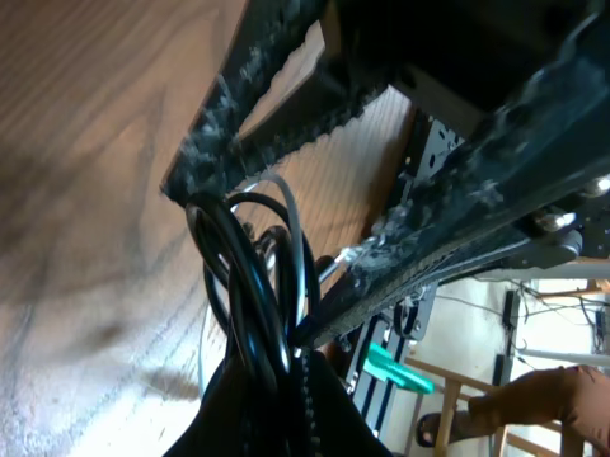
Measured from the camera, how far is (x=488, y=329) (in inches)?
87.60

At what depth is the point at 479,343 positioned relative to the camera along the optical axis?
2140 millimetres

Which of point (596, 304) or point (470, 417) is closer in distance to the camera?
point (470, 417)

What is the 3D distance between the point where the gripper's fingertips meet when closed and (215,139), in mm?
59

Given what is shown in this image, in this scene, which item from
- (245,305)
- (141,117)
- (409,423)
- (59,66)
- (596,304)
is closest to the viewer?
(245,305)

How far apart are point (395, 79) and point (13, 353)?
0.198 metres

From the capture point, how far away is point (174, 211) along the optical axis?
0.788 feet

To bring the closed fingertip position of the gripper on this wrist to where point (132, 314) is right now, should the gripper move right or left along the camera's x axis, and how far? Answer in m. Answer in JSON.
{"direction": "left", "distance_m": 0.087}

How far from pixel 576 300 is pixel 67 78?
3241 millimetres

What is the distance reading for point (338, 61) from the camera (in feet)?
0.401

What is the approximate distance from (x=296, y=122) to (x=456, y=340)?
81.45 inches

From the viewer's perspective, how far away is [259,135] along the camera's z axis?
0.121 metres

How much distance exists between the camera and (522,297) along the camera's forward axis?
2485mm

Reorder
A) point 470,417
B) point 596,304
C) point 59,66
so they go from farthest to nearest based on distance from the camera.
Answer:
point 596,304 → point 470,417 → point 59,66

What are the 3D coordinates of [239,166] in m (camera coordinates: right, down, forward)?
(-0.019, -0.018, 0.118)

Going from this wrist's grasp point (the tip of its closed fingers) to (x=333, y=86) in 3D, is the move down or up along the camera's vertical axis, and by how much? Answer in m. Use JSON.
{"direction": "up", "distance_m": 0.078}

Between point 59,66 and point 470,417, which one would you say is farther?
point 470,417

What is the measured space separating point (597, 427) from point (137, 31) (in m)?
1.320

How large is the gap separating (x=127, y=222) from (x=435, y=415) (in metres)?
1.568

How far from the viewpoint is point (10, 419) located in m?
0.176

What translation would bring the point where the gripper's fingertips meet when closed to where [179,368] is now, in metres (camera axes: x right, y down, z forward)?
(-0.066, 0.047, 0.137)

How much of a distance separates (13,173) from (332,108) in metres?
0.157

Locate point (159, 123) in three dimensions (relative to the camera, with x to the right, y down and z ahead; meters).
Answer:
(-0.086, -0.062, 0.240)

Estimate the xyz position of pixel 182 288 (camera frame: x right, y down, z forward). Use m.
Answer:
(-0.072, 0.035, 0.238)

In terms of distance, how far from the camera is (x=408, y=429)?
156.5 cm

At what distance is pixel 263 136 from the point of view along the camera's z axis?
121mm

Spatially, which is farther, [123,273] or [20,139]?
[123,273]
